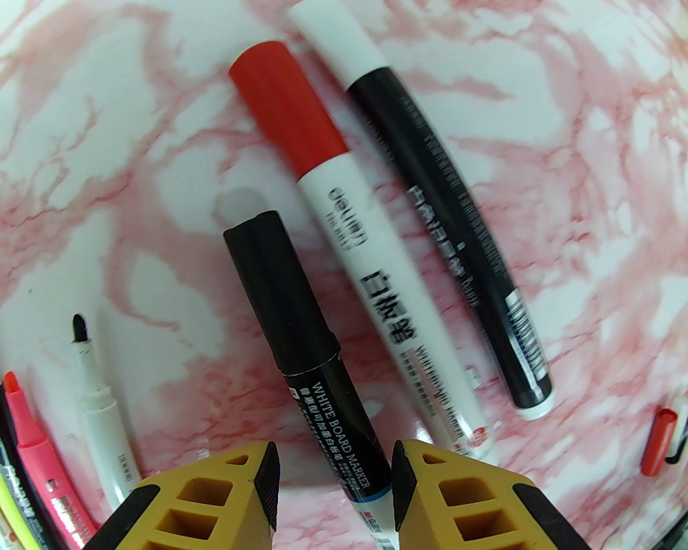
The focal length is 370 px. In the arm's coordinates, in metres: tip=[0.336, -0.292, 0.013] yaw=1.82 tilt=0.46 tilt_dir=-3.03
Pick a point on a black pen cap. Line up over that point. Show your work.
Black pen cap: at (279, 300)
Where the gripper would land: (314, 443)
Gap right in the picture: about -0.008 m
Gap up in the picture: about 0.040 m
Picture right, in the arm's axes = (cos(yaw), sin(yaw)) = (cos(1.82), sin(1.82)) = (-0.247, 0.969)
Picture up, in the arm's axes = (-sin(yaw), cos(yaw)) = (-0.969, -0.247)
Move = gap right * picture right + gap up * picture up = -0.008 * (-0.247, 0.969) + 0.040 * (-0.969, -0.247) = (-0.037, -0.018) m
Goal = tip + move = (0.336, -0.292) + (-0.037, -0.018) = (0.299, -0.310) m
Length of the move = sqrt((-0.037)^2 + (-0.018)^2) = 0.041 m
Lined up before the move (within 0.02 m)? 0.041 >= 0.02, so no
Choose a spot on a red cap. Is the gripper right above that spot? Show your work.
Red cap: at (290, 107)
Where the gripper would land: (314, 443)
Gap right in the picture: about -0.007 m
Gap up in the picture: about 0.087 m
Picture right, in the arm's axes = (cos(yaw), sin(yaw)) = (cos(1.82), sin(1.82)) = (-0.247, 0.969)
Picture up, in the arm's axes = (-sin(yaw), cos(yaw)) = (-0.969, -0.247)
Move = gap right * picture right + gap up * picture up = -0.007 * (-0.247, 0.969) + 0.087 * (-0.969, -0.247) = (-0.083, -0.028) m
Goal = tip + move = (0.336, -0.292) + (-0.083, -0.028) = (0.253, -0.320) m
Length of the move = sqrt((-0.083)^2 + (-0.028)^2) = 0.088 m
Lined up (within 0.02 m)? 0.088 >= 0.02, so no
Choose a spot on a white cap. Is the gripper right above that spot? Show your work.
White cap: at (338, 37)
Where the gripper would land: (314, 443)
Gap right in the picture: about 0.004 m
Gap up in the picture: about 0.110 m
Picture right, in the arm's axes = (cos(yaw), sin(yaw)) = (cos(1.82), sin(1.82)) = (-0.247, 0.969)
Picture up, in the arm's axes = (-sin(yaw), cos(yaw)) = (-0.969, -0.247)
Move = gap right * picture right + gap up * picture up = 0.004 * (-0.247, 0.969) + 0.110 * (-0.969, -0.247) = (-0.108, -0.023) m
Goal = tip + move = (0.336, -0.292) + (-0.108, -0.023) = (0.228, -0.315) m
Length of the move = sqrt((-0.108)^2 + (-0.023)^2) = 0.110 m
Lined up (within 0.02 m)? 0.110 >= 0.02, so no
